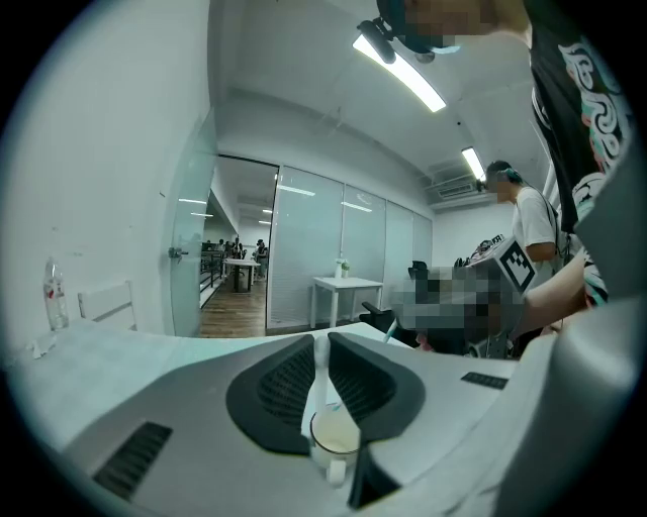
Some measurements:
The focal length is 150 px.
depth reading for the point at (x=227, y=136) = 1.53 m
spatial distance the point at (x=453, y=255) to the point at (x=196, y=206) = 5.51 m
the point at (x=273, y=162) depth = 1.86 m
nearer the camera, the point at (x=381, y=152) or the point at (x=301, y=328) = the point at (x=301, y=328)
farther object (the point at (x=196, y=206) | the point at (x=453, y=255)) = the point at (x=453, y=255)
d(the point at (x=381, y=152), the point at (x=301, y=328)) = 3.74 m
